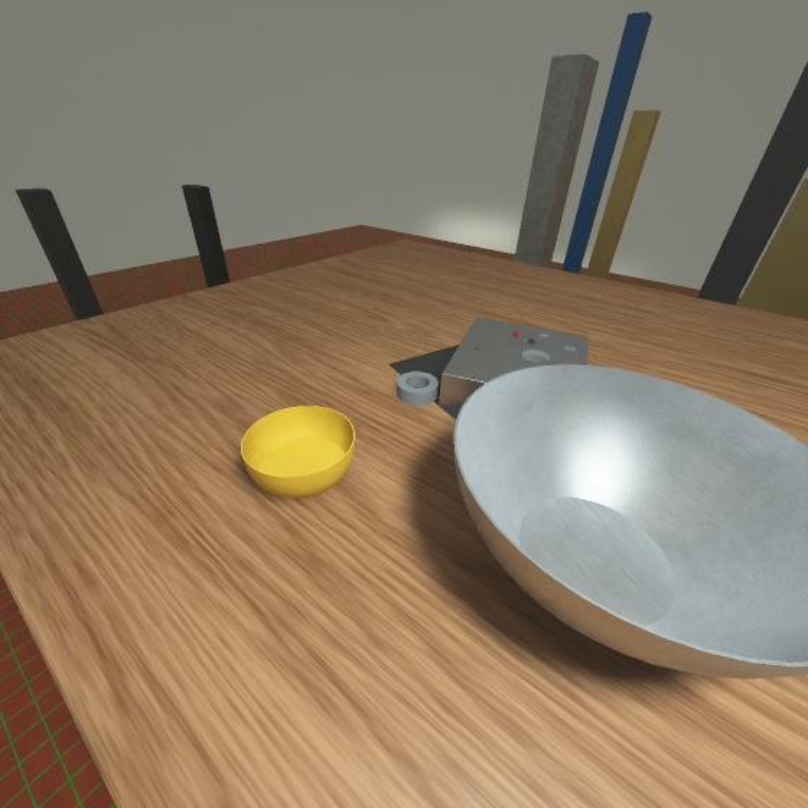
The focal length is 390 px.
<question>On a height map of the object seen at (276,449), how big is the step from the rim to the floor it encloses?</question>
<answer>4 cm</answer>
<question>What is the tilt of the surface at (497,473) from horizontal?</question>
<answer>52°</answer>
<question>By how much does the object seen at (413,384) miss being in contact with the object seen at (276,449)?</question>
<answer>11 cm</answer>
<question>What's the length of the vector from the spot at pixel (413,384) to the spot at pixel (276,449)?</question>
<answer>21 cm</answer>
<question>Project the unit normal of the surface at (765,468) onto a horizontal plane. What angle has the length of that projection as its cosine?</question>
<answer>20°</answer>
